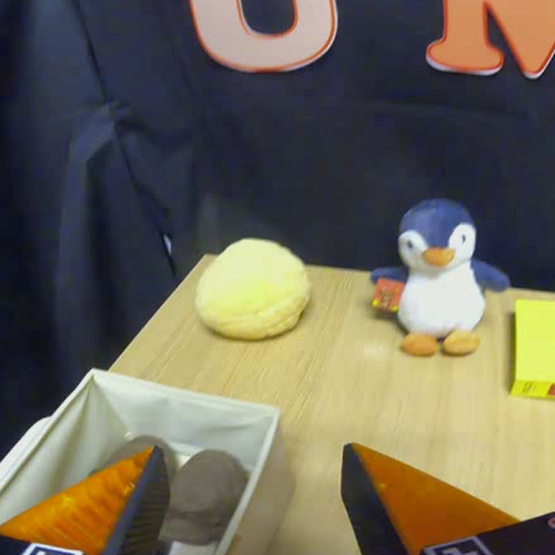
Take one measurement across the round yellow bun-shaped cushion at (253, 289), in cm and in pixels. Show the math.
True size ≈ 15.6 cm
Edges: (196, 289), (309, 289)
Size in the image = 309 - 196 = 113 px
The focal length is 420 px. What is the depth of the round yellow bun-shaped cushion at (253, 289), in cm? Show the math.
Distance = focal length * true size / size in the image = 420 * 15.6 / 113 = 58.0 cm
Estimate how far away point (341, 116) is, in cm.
66.4
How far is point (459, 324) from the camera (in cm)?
50.6
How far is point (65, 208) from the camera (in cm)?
83.5
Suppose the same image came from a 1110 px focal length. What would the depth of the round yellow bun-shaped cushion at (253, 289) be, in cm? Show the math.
Distance = focal length * true size / size in the image = 1110 * 15.6 / 113 = 153.2 cm
